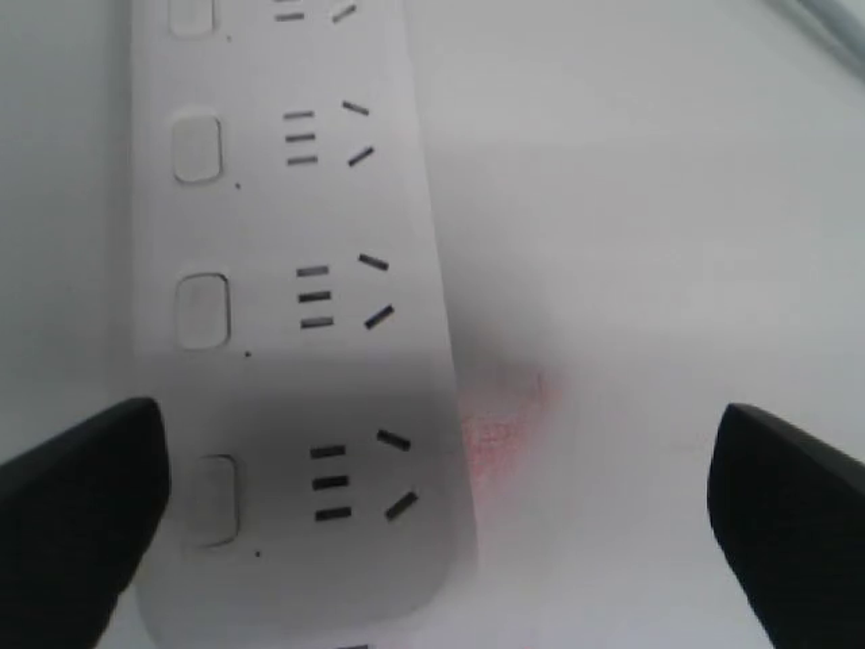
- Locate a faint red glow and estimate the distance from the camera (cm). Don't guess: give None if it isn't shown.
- <500, 426>, 18.2 centimetres
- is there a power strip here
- yes
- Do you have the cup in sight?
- no
